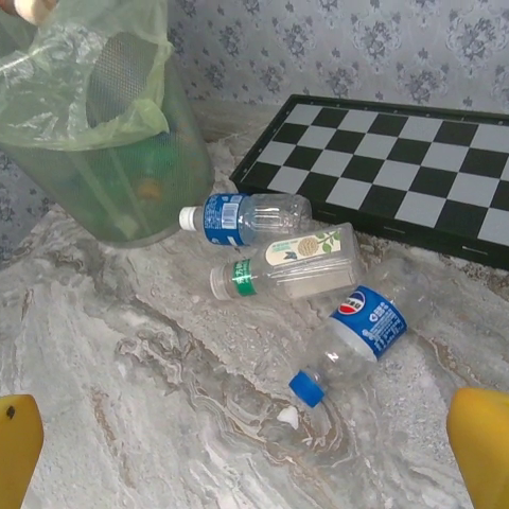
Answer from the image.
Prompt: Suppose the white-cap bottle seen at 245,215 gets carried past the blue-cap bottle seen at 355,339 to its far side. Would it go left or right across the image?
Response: Right

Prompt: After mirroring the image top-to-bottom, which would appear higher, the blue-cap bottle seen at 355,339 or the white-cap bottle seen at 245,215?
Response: The blue-cap bottle

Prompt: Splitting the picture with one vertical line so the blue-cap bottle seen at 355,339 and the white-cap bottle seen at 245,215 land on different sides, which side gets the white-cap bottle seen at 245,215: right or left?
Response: Left

